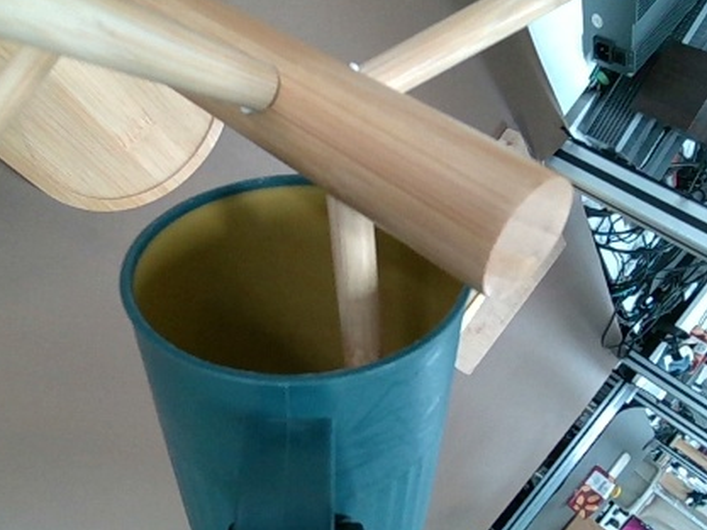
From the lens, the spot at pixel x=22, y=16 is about 80 millimeters away.
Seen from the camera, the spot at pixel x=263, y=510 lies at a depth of 121 millimeters.
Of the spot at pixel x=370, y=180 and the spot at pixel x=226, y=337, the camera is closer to the spot at pixel x=370, y=180.
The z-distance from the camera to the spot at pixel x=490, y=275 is 113 millimeters.
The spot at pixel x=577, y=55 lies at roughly 727 millimeters from the camera.
